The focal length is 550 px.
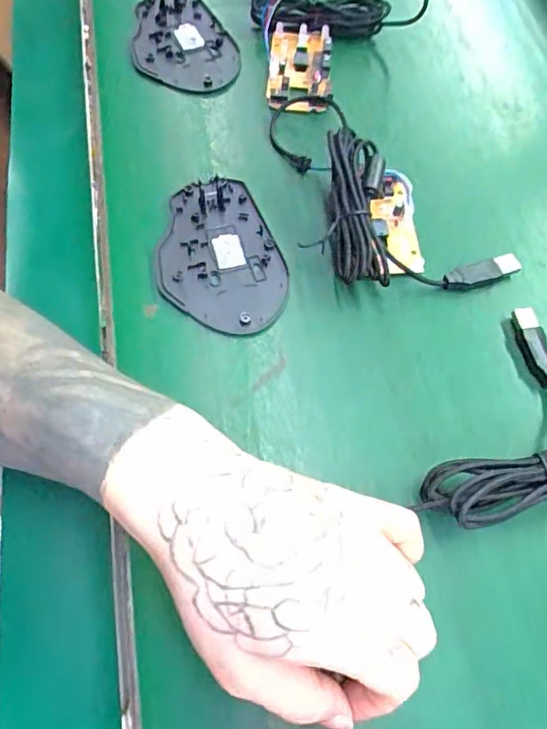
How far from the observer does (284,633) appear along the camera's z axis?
0.616 feet

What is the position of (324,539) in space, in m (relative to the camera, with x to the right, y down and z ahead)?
(0.019, 0.065, 0.204)

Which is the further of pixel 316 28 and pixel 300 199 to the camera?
pixel 316 28

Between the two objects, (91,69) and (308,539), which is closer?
(308,539)

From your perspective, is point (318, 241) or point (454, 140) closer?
point (318, 241)

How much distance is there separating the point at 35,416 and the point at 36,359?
2.7 centimetres

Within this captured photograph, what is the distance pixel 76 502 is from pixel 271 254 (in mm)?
175

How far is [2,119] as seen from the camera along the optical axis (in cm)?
52.2

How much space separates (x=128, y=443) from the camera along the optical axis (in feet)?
0.682

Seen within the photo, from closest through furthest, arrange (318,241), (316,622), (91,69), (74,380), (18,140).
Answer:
1. (316,622)
2. (74,380)
3. (318,241)
4. (18,140)
5. (91,69)

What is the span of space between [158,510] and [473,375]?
193 mm

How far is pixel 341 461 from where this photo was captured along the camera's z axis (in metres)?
0.283

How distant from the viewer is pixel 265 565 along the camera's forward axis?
0.638ft

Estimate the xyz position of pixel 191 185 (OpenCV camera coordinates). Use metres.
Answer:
(-0.052, -0.113, 0.349)

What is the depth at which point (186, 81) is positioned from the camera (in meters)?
0.396

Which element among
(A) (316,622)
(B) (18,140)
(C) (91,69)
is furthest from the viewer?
(C) (91,69)

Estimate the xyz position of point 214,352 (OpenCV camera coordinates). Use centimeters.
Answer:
(-3.3, -0.7, 30.4)

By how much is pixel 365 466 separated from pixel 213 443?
9.6 cm

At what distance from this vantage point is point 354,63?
42.3 centimetres

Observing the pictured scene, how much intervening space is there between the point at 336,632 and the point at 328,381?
0.138 metres

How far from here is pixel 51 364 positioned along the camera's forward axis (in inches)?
9.00

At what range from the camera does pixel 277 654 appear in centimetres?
19.0

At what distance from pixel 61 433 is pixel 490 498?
192 millimetres
